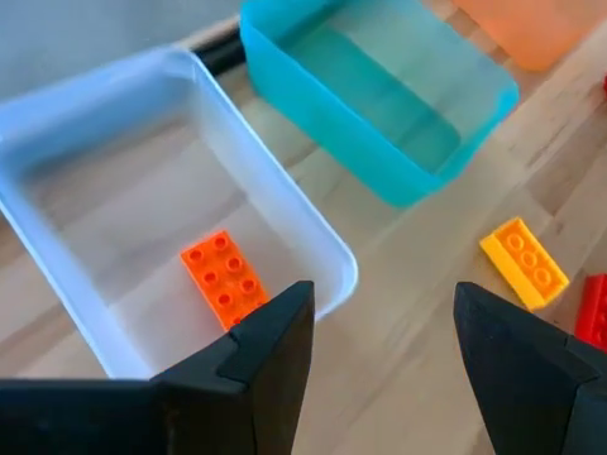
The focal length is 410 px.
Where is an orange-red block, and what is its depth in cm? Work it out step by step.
Position in the image: (220, 271)
Edges: (202, 292), (248, 263)
Apparent size = √((248 − 202)² + (292 − 263)²) = 54 px
Physical size ≈ 3.1 cm
Distance = focal length × physical size / apparent size = 410 × 3.1 / 54 = 23.5 cm
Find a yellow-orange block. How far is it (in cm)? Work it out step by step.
Position in the image: (535, 277)
Edges: (498, 228), (552, 299)
Apparent size = √((552 − 498)² + (299 − 228)²) = 89 px
Physical size ≈ 6.5 cm
Distance = focal length × physical size / apparent size = 410 × 6.5 / 89 = 29.9 cm
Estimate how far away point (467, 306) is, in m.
0.10
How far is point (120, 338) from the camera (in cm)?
23.9
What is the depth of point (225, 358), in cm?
6.5
